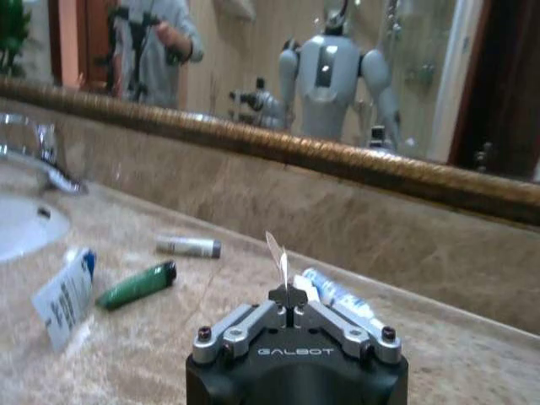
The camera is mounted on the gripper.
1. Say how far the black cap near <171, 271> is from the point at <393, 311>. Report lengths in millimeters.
349mm
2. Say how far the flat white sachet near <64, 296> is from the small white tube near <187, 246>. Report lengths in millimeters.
205mm
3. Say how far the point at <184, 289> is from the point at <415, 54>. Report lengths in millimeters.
2261mm
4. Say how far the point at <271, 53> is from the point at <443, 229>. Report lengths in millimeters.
2224mm
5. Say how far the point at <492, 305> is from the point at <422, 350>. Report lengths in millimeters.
177mm
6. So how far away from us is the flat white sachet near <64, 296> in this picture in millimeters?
299mm
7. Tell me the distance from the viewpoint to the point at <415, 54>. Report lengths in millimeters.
2055mm
